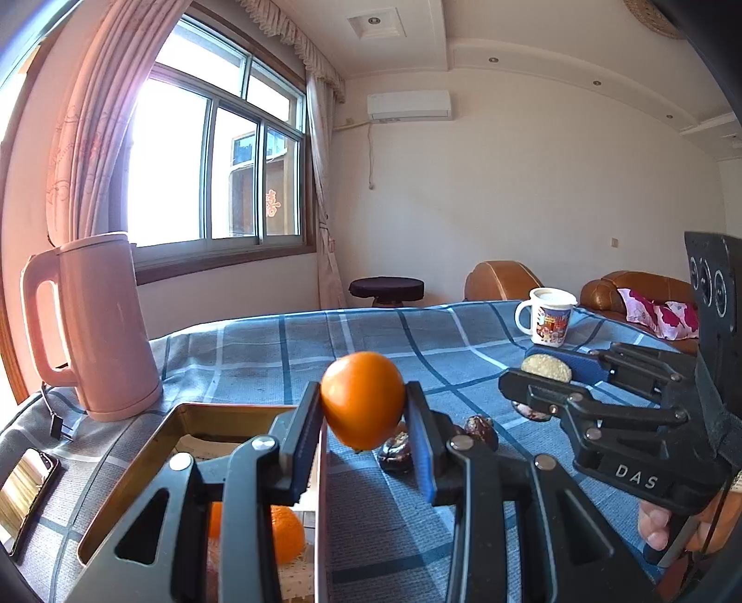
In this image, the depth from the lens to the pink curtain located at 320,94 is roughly 186.1 cm.
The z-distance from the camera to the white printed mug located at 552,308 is 42.9 cm.
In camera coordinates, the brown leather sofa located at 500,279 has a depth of 136.2 cm.
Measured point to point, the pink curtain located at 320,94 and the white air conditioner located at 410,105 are 80.8 cm apart.
